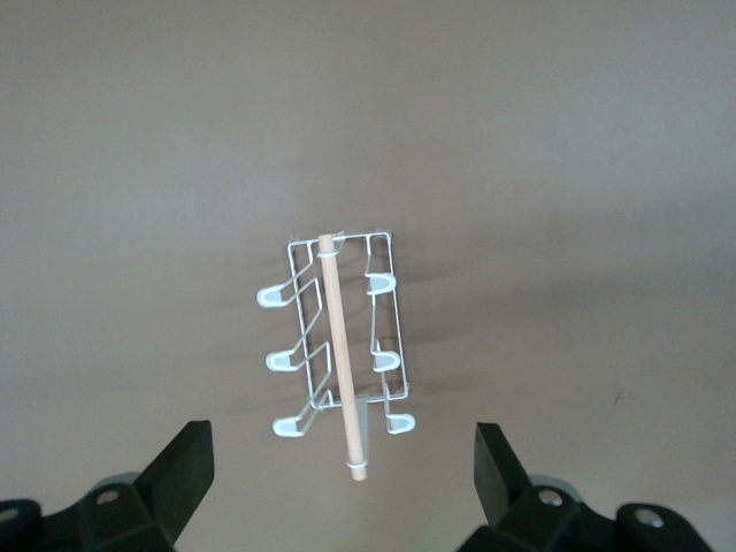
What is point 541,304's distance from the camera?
603 mm

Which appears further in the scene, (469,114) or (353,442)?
(469,114)

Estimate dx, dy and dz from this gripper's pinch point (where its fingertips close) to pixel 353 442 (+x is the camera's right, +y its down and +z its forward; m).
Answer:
(-0.008, 0.099, 0.279)

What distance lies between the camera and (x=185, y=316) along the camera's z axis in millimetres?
602

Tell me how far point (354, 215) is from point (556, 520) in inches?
19.98

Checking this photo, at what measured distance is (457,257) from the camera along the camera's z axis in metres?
0.592

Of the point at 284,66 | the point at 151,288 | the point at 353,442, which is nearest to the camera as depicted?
the point at 353,442

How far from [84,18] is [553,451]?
33.12 inches

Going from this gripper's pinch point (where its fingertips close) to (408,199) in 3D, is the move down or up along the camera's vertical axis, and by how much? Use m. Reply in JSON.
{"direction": "up", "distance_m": 0.168}

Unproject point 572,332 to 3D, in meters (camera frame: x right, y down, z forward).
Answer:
(0.275, 0.071, 0.610)

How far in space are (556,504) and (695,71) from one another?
66.1 cm

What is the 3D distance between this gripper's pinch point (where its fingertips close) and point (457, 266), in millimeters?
454

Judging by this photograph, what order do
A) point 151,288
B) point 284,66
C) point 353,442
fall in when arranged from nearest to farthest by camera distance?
point 353,442 < point 284,66 < point 151,288

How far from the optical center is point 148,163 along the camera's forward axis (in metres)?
0.570

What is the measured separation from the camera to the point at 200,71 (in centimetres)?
55.2

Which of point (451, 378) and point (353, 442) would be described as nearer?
point (353, 442)

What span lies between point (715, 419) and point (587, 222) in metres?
0.347

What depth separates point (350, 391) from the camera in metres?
0.436

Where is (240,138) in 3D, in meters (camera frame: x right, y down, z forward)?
(-0.166, -0.181, 0.565)

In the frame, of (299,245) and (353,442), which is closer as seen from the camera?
(353,442)

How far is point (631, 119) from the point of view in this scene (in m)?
0.564

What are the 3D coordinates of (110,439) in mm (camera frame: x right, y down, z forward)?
(-372, 227, 631)

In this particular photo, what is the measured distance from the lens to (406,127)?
56.4 centimetres

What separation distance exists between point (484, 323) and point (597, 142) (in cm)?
27.6

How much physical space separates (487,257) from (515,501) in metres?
0.502

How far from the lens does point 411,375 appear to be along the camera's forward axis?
61.8cm

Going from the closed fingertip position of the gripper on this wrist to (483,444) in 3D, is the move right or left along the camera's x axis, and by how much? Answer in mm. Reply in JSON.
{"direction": "right", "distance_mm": 45}
